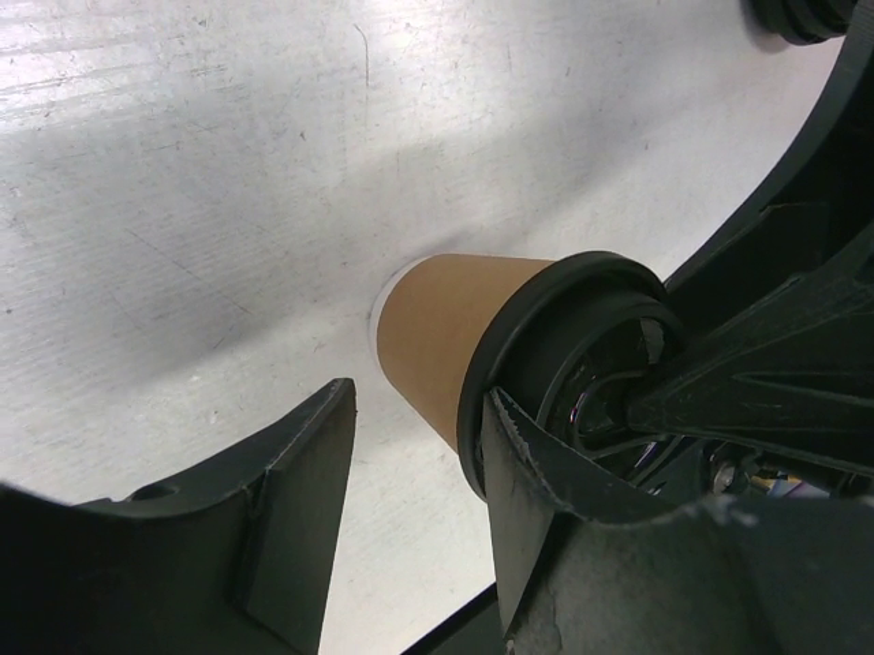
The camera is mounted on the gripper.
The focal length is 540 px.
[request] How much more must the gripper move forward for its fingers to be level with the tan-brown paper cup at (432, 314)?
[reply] Approximately 1.5 in.
